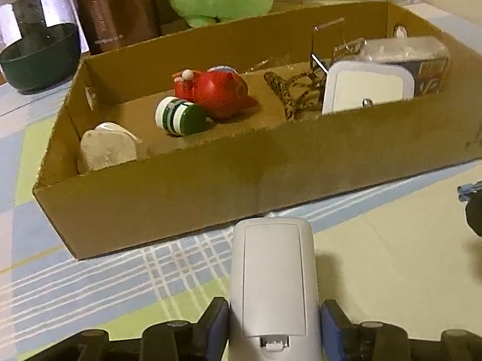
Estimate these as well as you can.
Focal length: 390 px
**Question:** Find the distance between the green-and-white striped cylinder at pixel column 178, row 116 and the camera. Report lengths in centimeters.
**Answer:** Around 29.6 cm

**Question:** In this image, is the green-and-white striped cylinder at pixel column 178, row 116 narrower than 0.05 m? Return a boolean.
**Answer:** True

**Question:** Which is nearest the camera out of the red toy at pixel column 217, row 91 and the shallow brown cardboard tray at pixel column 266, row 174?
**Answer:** The shallow brown cardboard tray

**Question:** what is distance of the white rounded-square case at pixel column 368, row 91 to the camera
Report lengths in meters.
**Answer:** Around 0.260 m

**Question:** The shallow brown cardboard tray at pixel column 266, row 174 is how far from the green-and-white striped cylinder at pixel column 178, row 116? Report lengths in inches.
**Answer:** Around 4.5 in

